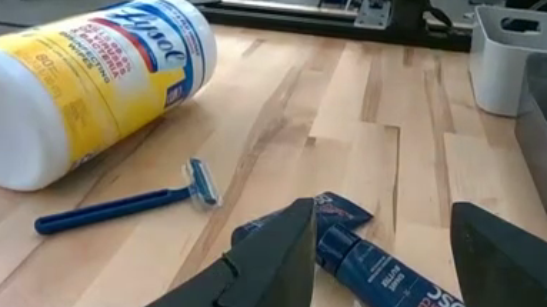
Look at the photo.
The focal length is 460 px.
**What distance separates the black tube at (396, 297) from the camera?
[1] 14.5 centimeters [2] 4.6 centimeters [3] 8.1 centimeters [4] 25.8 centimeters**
4

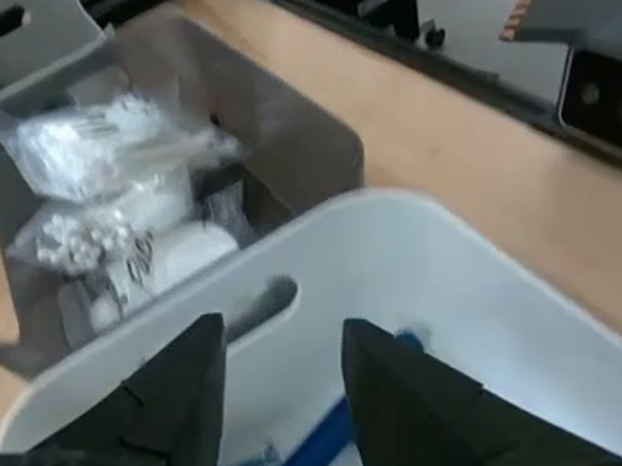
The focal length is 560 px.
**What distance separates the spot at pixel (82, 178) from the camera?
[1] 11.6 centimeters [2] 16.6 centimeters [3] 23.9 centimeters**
3

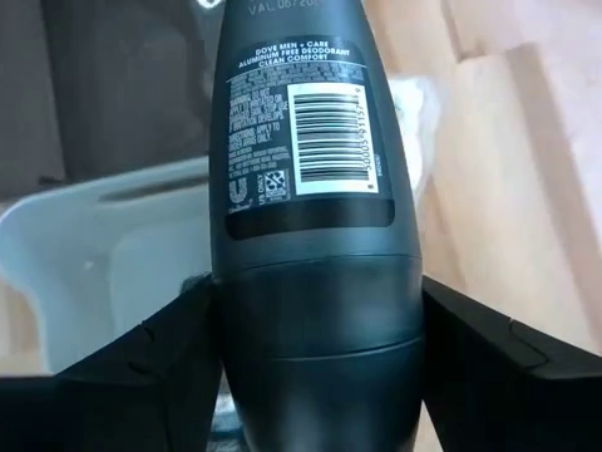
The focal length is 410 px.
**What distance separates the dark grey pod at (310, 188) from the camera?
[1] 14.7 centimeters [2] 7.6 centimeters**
2

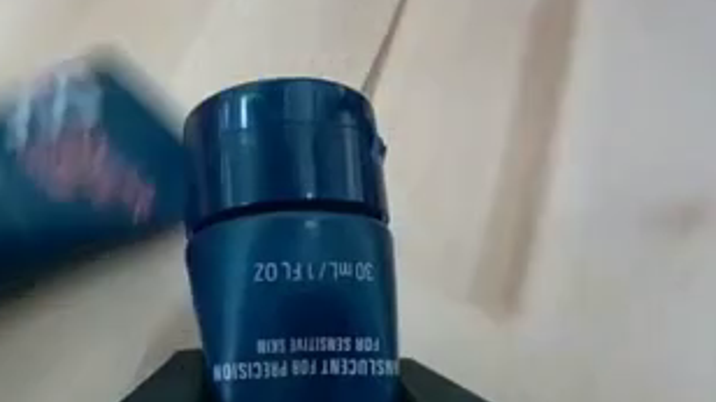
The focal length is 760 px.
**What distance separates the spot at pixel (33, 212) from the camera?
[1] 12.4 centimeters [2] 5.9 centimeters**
1

